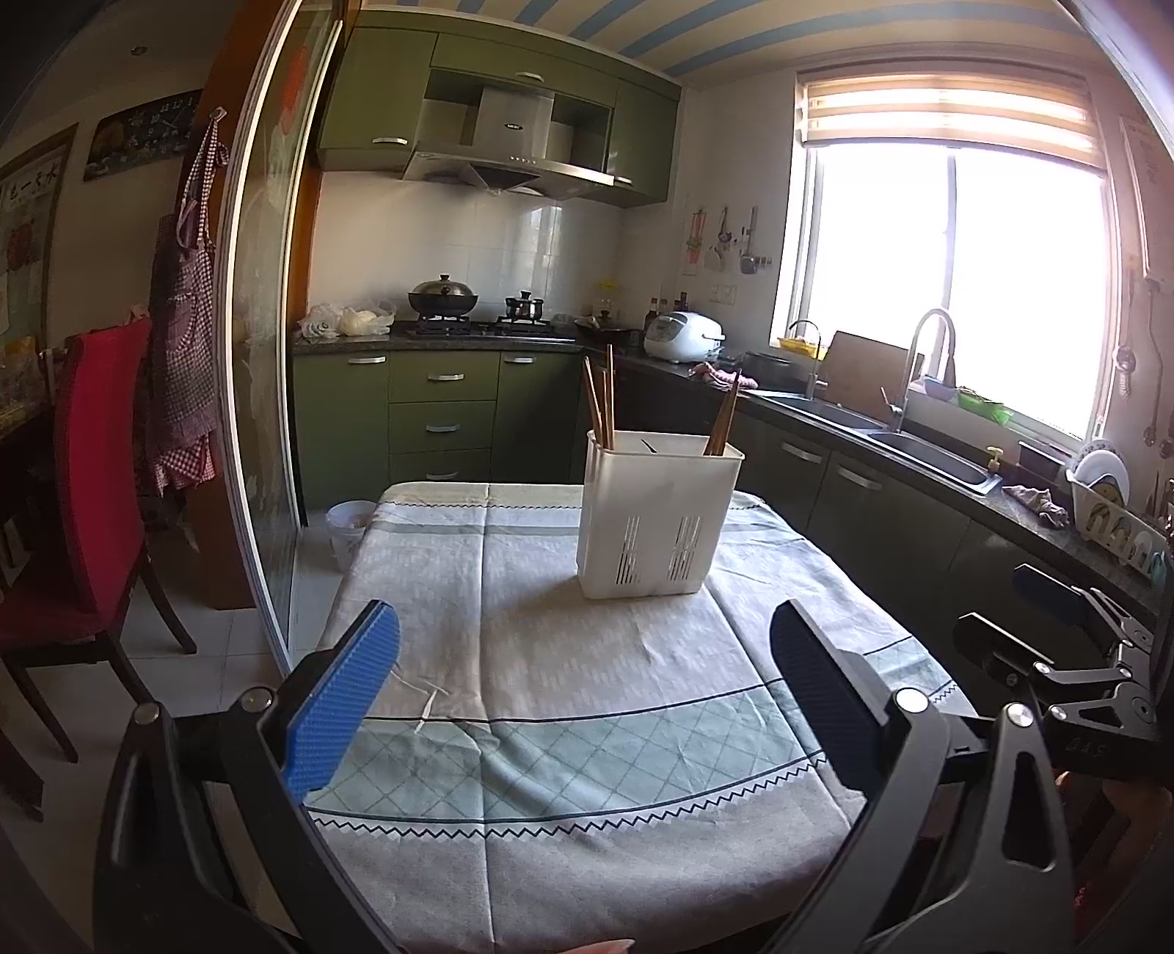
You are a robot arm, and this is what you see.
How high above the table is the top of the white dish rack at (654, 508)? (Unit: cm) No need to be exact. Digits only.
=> 16
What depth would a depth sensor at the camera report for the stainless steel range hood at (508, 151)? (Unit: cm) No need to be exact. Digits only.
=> 167
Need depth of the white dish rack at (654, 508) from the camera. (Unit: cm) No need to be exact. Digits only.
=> 41
